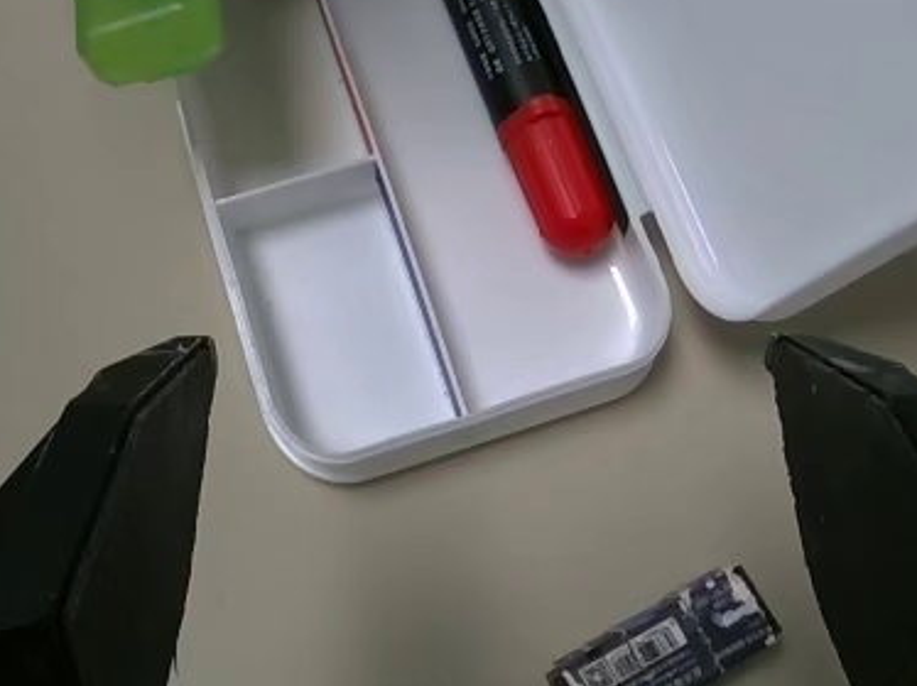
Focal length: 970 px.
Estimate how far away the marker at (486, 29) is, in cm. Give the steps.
Real span ≈ 1.6 cm
Edges: (461, 40), (529, 12)
Span in the image = √((529 − 461)² + (40 − 12)²) = 74 px
Depth = focal length × real span ÷ span in the image = 970 × 1.6 ÷ 74 = 21.0 cm
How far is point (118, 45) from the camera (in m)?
0.169
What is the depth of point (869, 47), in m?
0.165
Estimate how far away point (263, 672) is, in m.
0.188
